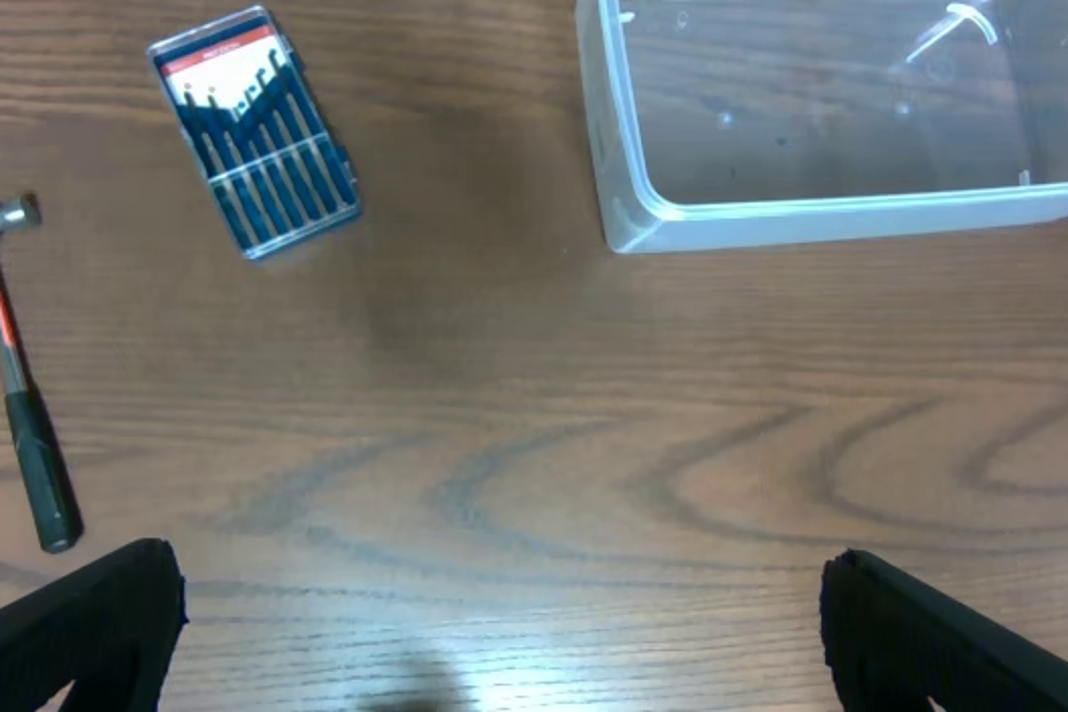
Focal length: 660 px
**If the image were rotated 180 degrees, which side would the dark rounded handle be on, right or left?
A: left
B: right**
B

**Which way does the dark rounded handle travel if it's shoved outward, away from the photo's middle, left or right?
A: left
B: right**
A

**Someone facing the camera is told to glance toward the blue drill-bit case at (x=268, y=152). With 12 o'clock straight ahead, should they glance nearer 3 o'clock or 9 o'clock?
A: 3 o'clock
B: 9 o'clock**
A

